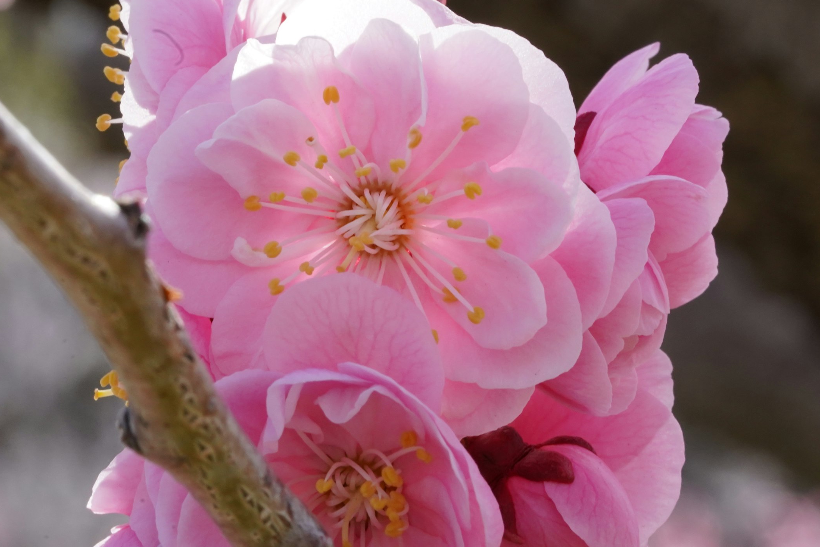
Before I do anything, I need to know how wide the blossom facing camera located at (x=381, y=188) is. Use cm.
3.0 centimeters

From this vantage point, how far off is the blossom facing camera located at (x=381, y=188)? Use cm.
8.9 centimeters

